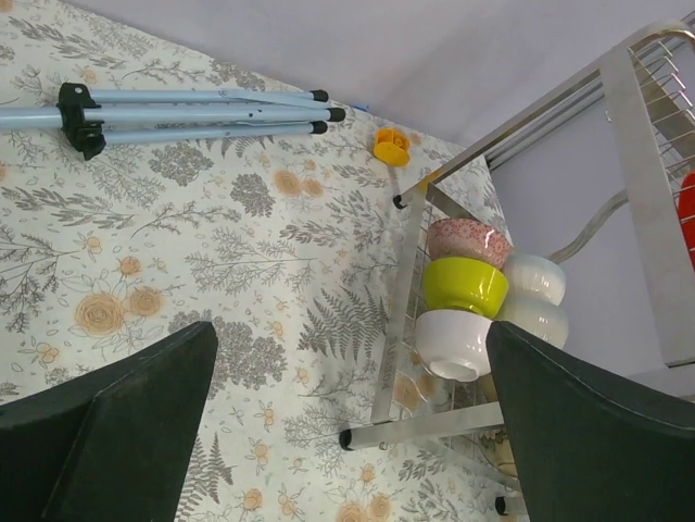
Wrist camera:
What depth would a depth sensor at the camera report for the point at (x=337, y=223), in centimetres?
64.8 centimeters
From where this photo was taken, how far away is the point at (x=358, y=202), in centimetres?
68.9 centimeters
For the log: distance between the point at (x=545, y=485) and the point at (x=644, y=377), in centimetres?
23.5 centimeters
